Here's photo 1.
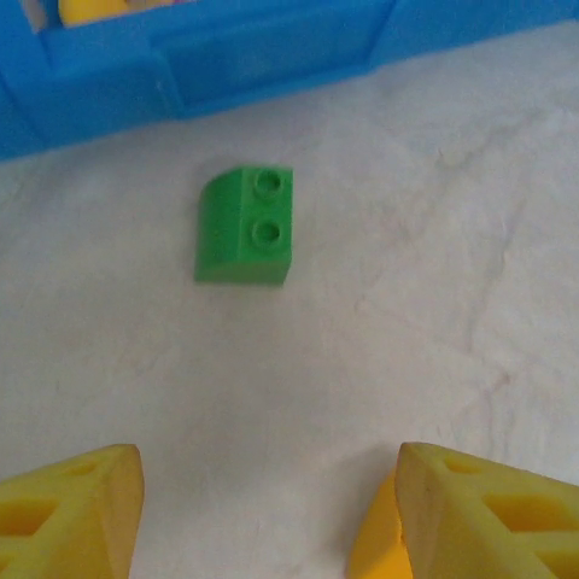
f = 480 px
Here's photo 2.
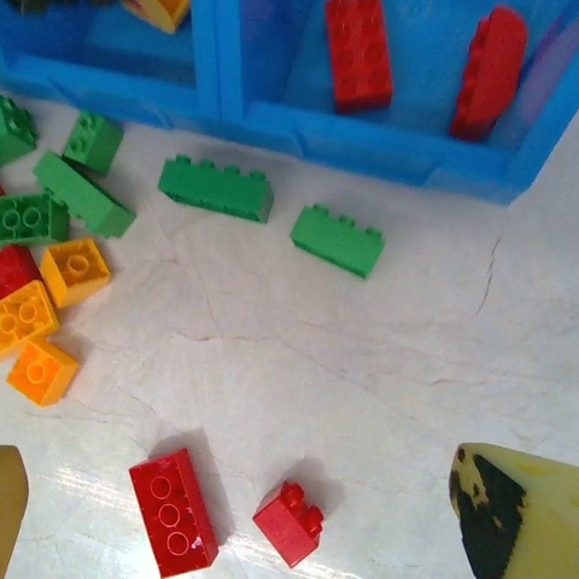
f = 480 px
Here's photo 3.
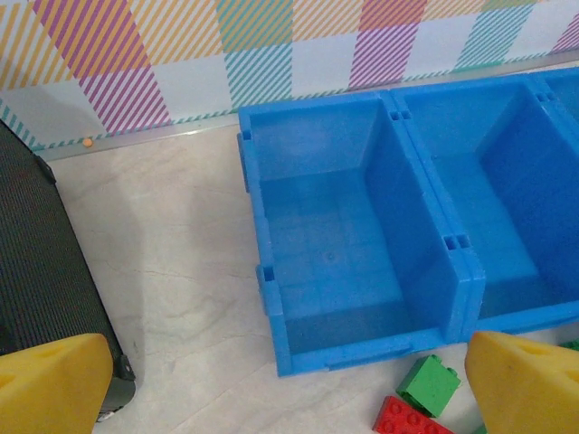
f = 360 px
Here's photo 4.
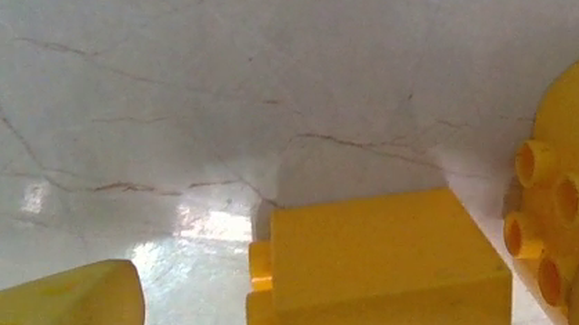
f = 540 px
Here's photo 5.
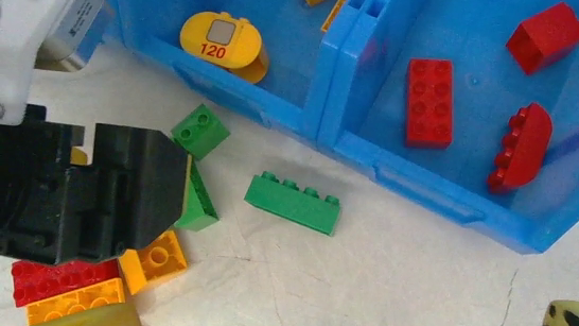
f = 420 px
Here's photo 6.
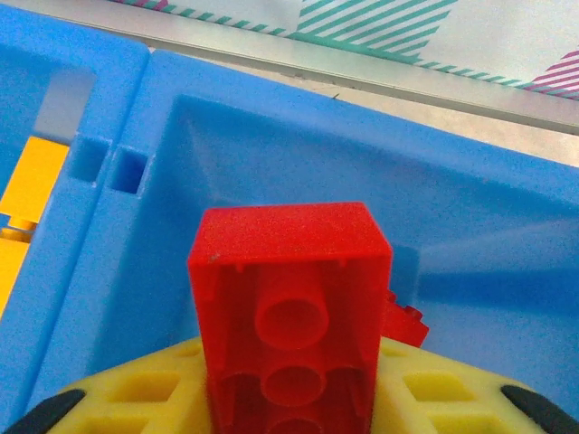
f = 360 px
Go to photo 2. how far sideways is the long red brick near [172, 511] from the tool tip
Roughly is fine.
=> Around 3 cm left.
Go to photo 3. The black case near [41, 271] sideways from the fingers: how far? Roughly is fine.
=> That's 18 cm left.
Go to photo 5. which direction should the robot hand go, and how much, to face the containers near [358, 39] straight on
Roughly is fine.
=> 1 cm right and 4 cm up.
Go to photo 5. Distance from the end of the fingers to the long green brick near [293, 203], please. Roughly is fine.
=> Estimated at 19 cm.
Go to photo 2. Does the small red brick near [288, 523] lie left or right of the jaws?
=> Right, no doubt.
